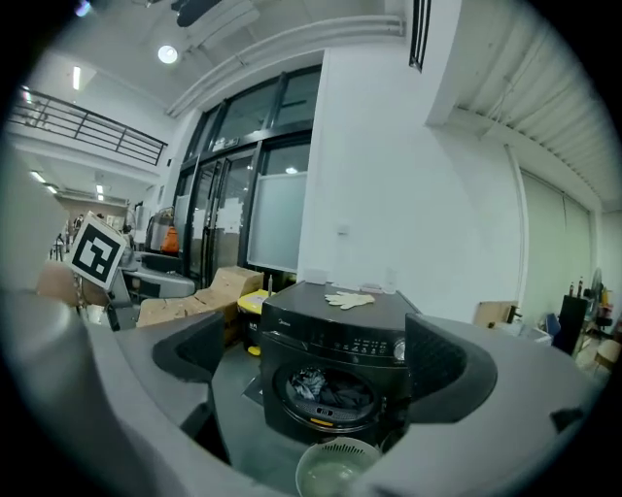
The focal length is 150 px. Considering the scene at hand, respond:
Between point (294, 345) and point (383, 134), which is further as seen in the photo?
point (383, 134)

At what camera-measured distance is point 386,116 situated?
3.537 feet

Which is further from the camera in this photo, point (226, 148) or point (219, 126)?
point (219, 126)

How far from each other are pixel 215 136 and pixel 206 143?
254 millimetres

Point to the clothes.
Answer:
(326, 388)

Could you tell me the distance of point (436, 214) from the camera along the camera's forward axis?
0.967 metres

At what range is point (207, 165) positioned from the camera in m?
2.330

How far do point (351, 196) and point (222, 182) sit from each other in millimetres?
2154

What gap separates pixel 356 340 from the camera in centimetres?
38.1

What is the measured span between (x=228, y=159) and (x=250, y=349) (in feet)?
9.116

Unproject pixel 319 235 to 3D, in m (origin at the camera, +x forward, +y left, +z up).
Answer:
(1.285, -0.075, 0.091)

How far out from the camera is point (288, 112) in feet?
6.251

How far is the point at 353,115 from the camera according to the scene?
118.4 cm

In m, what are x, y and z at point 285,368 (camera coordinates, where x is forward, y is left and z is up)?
(0.458, 0.097, -0.467)

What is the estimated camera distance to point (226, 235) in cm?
206.5

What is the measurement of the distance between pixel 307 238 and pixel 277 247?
63.6cm

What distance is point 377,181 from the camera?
1.125 m

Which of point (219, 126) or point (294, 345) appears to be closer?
point (294, 345)
